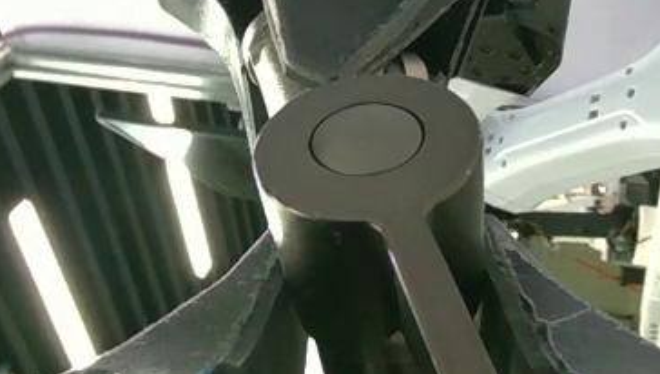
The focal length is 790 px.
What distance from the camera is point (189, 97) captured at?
91.0cm

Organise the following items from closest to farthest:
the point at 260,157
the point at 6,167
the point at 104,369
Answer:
the point at 104,369 < the point at 260,157 < the point at 6,167

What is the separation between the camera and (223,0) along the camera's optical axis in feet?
0.761

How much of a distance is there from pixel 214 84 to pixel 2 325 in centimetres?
231.2

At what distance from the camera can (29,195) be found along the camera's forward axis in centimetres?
285.6

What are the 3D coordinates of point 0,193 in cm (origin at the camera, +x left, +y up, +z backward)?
(108.7, -1.6, -271.3)

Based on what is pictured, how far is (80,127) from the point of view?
119.70 inches

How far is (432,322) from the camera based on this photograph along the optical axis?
8.1cm

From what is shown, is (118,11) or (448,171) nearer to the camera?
(448,171)

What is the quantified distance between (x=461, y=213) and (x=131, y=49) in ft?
2.918

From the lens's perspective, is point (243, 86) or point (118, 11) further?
point (118, 11)

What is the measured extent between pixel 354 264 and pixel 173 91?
2.786 feet

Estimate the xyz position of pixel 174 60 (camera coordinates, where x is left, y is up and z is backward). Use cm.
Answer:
(17.6, 14.6, -91.1)

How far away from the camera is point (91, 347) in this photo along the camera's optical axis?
3.330 meters

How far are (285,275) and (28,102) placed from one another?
9.270 feet

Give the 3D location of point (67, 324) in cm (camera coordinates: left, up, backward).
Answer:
(100.8, -52.6, -317.5)

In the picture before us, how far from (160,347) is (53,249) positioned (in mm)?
3155

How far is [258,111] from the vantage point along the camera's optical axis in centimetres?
19.3

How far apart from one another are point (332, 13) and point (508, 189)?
1.250 ft

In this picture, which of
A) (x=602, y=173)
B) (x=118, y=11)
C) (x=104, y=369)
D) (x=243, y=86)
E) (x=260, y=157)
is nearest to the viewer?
(x=104, y=369)

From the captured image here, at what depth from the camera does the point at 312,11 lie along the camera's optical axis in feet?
0.556

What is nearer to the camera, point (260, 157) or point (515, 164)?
point (260, 157)

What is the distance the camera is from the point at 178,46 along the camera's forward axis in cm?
91.2
